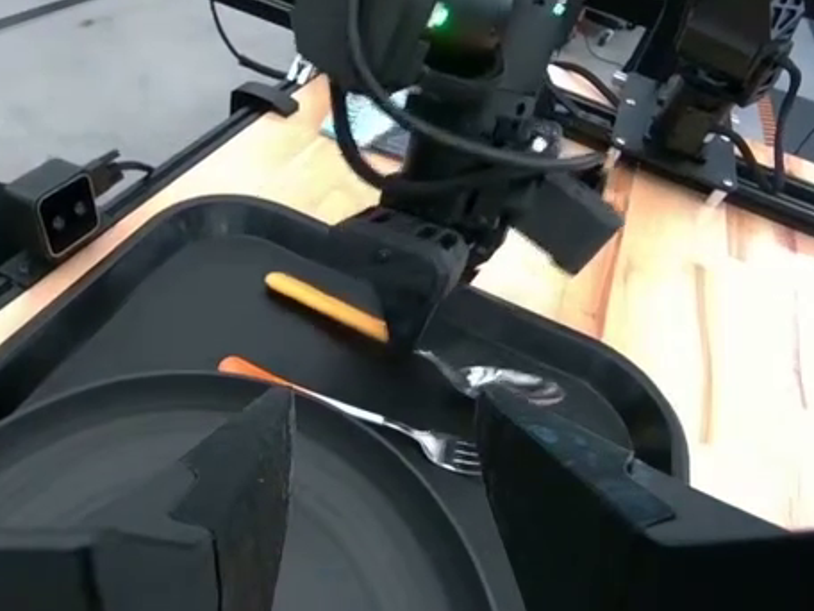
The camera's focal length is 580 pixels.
Along its own axes, the gripper should go toward the fork at (x=447, y=449) by 4.9 centimetres right and 13.0 centimetres down.
The fork at (x=447, y=449) lies ahead of the gripper tips, along the gripper axis, by 17.6 centimetres.
